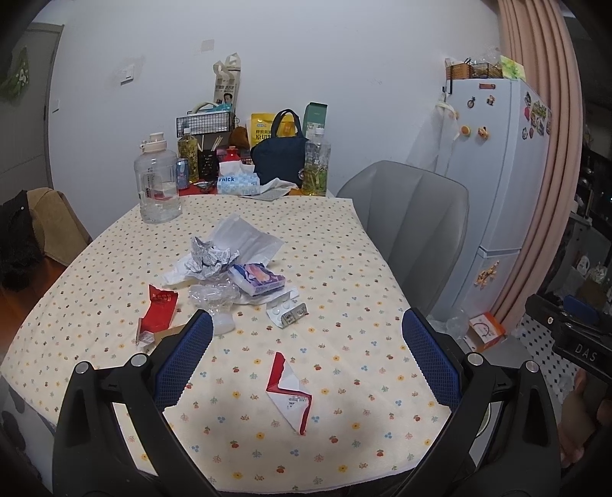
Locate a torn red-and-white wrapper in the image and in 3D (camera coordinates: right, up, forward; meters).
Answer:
(289, 394), at (-0.016, -0.150, 0.202)

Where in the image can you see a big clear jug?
(157, 184)

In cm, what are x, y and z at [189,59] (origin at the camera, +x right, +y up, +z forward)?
(-57.4, 91.5, 78.1)

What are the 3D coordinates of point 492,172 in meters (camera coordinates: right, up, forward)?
(0.860, 0.333, 0.795)

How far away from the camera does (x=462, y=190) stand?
0.567 m

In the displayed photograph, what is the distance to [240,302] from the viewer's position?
30.6 centimetres

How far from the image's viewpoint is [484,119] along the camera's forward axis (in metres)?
0.760

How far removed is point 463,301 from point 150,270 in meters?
1.327

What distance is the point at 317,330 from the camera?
28.4 cm

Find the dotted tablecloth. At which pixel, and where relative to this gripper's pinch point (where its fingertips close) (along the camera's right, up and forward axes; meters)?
(344, 268), offset (0.070, -0.006, 0.284)

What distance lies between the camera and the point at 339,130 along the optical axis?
3.539 ft

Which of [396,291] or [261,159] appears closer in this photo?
[396,291]

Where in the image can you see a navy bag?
(279, 159)

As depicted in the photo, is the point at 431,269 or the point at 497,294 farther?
the point at 497,294

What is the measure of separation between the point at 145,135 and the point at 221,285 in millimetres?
1156

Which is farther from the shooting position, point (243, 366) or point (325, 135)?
point (325, 135)

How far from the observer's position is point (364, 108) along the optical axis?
103.5 centimetres

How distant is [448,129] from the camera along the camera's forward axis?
101.2cm

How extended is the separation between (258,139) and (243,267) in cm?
76.2

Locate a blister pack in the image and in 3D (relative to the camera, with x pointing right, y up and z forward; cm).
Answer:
[287,312], at (-2.2, -8.2, 27.9)

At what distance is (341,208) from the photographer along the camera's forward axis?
69.6 cm

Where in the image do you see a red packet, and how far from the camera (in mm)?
(159, 312), 267 mm

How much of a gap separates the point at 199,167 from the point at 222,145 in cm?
14.8
